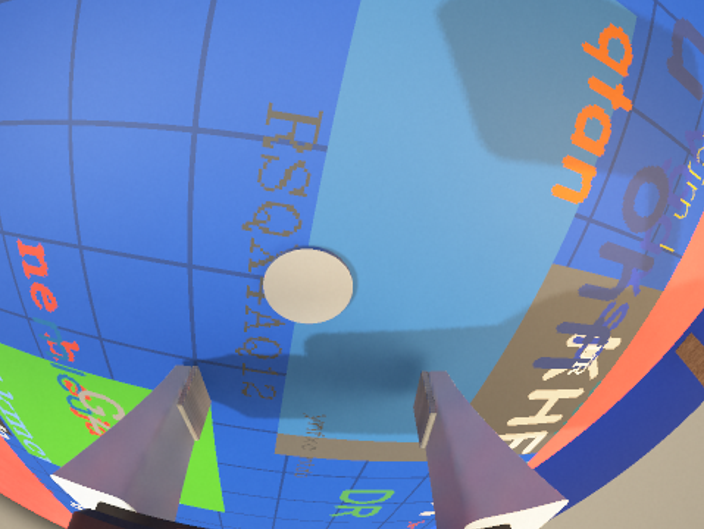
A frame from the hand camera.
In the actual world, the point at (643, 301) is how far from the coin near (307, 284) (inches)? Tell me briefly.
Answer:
About 4.6 in.
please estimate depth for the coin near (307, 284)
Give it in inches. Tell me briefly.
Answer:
I'd estimate 3.3 in.
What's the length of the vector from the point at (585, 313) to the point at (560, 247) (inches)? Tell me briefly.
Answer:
The distance is about 1.3 in.
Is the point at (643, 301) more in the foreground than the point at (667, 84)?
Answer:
no
